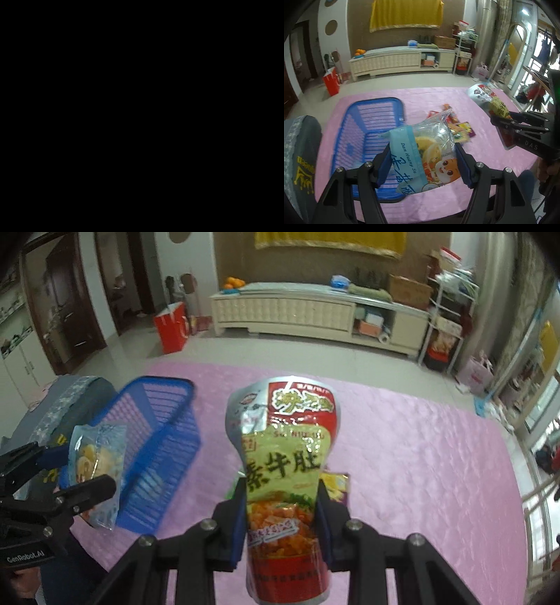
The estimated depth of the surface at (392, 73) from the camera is 1.6 metres.
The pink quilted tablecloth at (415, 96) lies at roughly 0.5 metres from the camera.
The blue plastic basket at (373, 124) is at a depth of 0.3 metres.
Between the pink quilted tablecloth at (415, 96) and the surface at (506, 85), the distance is 1.9 metres.
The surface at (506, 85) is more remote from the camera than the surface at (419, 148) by 1.4 metres.
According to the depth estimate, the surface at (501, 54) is 1.3 metres from the camera.
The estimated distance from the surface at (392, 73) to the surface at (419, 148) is 1.7 metres.
